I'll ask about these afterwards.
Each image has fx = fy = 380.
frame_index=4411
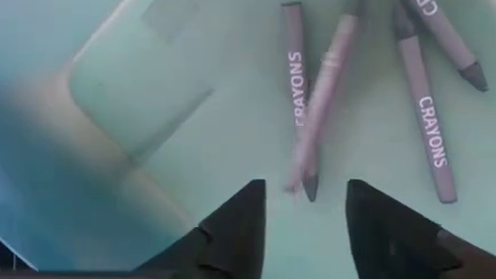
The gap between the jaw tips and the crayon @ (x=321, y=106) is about 6.4cm.
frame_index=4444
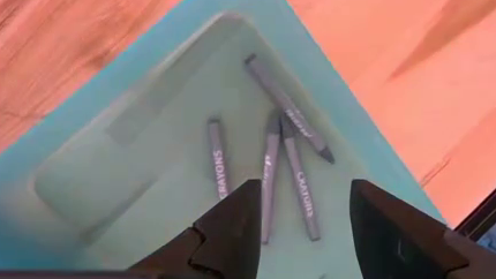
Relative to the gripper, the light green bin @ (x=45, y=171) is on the left.
